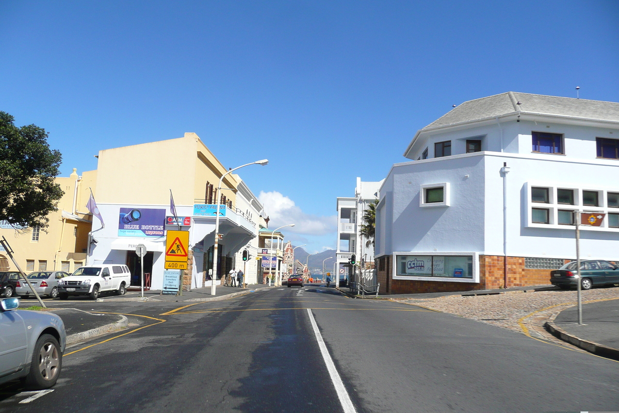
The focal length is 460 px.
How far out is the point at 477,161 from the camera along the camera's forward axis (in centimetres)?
2770

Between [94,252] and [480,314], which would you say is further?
[94,252]

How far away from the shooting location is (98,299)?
2281 cm

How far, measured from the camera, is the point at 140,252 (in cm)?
2269

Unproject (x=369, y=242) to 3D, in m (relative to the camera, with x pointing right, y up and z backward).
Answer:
(6.33, -3.81, -49.12)

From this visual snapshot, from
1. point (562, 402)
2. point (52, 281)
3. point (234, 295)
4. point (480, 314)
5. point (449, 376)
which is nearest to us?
point (562, 402)

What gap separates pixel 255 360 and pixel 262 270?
64691 millimetres

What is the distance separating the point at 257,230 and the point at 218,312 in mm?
42860

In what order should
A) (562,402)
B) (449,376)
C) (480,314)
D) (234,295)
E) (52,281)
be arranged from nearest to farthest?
(562,402)
(449,376)
(480,314)
(52,281)
(234,295)

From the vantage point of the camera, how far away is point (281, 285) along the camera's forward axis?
70.2 m

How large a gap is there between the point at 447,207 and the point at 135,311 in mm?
19089

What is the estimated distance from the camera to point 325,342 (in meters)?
9.40

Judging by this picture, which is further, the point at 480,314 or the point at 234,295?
the point at 234,295

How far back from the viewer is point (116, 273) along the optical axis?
25.5 m

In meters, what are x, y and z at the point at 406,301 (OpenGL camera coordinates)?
(4.96, -4.82, -23.56)

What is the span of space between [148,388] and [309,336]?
187 inches

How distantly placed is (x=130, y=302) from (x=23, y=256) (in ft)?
55.5

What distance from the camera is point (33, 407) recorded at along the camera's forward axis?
5.19m

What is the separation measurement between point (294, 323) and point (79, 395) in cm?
720

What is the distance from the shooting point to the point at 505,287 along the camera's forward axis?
26344 mm

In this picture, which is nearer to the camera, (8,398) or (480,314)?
(8,398)

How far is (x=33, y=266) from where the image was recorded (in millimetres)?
33156

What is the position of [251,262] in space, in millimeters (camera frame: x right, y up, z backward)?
(-7131, -6878, -56812)
